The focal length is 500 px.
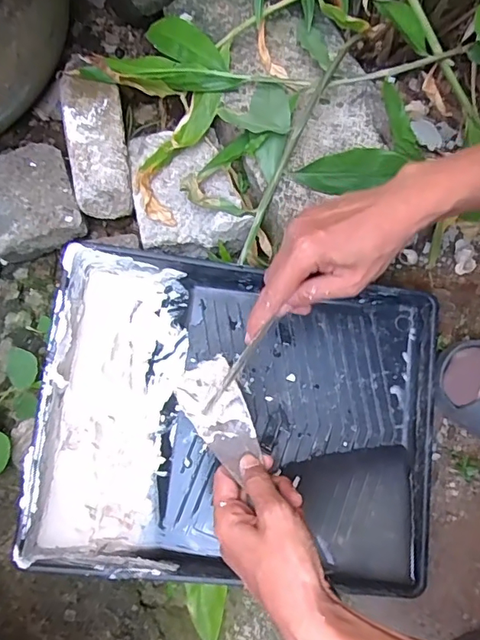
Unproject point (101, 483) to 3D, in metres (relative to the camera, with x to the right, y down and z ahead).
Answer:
(-0.131, 0.155, 0.473)

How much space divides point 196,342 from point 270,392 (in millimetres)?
88

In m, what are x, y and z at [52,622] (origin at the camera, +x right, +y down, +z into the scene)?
(-0.171, 0.275, 0.455)

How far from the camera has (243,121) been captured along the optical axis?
19.62 inches

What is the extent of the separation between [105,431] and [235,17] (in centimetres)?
47.9

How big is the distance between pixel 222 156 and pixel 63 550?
400mm

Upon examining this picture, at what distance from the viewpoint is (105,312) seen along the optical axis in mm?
508

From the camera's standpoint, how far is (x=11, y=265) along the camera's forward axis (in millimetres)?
579

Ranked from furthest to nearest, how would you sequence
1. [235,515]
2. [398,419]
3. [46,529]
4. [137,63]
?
[137,63], [398,419], [46,529], [235,515]

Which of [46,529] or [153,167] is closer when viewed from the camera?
[46,529]

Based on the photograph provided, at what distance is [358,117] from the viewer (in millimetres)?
531

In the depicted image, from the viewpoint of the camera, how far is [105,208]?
1.809 ft

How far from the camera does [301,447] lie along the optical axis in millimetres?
485

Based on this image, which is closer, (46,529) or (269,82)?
(46,529)

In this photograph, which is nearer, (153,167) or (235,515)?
(235,515)

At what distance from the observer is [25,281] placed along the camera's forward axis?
577 millimetres

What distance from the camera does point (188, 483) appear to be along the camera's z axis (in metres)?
0.469

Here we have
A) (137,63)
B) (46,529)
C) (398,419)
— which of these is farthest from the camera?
(137,63)

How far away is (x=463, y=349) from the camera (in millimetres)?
501

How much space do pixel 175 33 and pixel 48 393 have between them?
42.0 centimetres

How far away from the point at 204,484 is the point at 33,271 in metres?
0.314

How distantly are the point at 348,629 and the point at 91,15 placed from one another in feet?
2.491

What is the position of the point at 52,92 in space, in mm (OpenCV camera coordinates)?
(-230, -280, 613)
